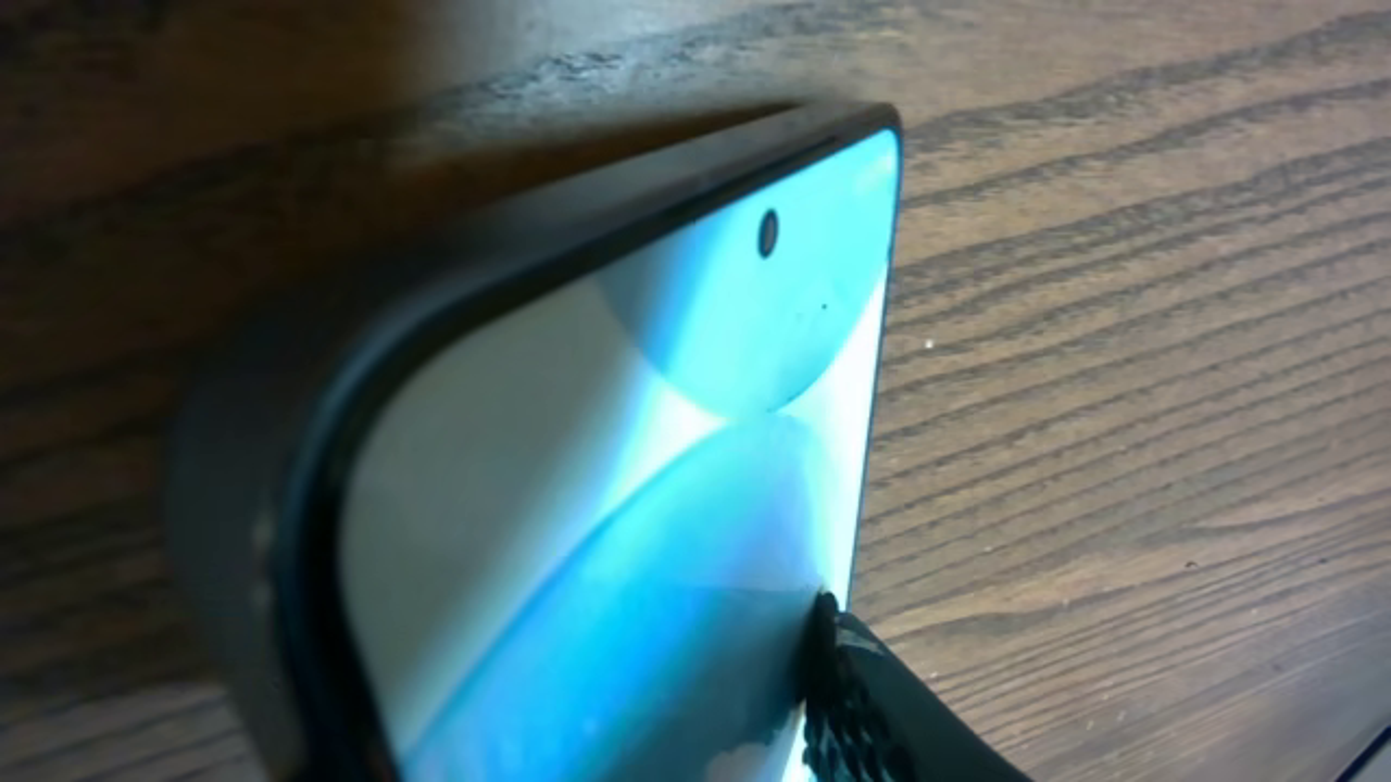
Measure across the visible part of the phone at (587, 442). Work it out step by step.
Actual size ≈ 7.6 cm
Edge pixels: (174, 445), (865, 441)
Apparent size = √((865 − 174)² + (445 − 441)²) = 691 px
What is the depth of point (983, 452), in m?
0.12
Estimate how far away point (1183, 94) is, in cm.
9.9
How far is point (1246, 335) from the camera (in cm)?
13.2
